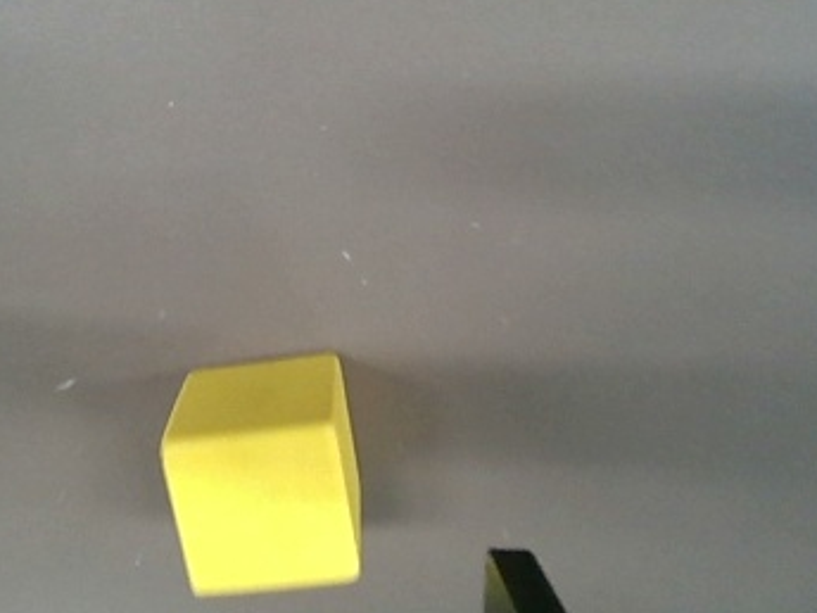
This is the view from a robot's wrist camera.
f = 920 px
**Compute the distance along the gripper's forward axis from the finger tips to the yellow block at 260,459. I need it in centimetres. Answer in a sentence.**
Along where the gripper points, the separation between its tips and the yellow block at 260,459 is 8.4 centimetres.

